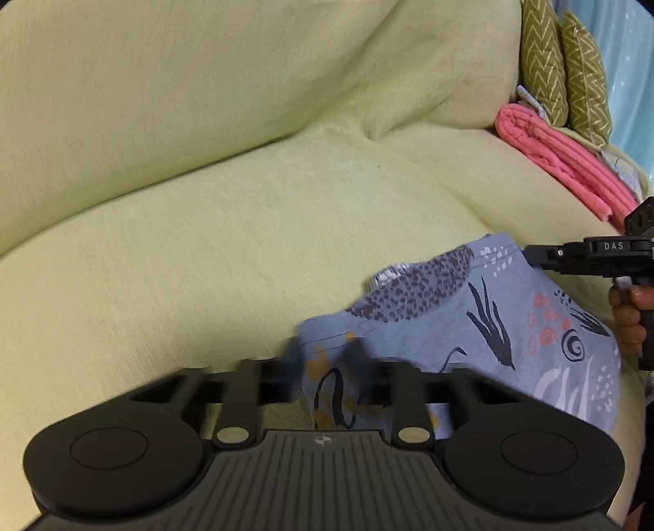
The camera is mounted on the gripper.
Give me the depth of pixel (389, 484). Reply in plain English.
Answer:
Close to 4.7 cm.
Point to the blue patterned garment, then give the depth in cm.
Answer:
(469, 326), 17.2 cm
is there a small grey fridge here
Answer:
No
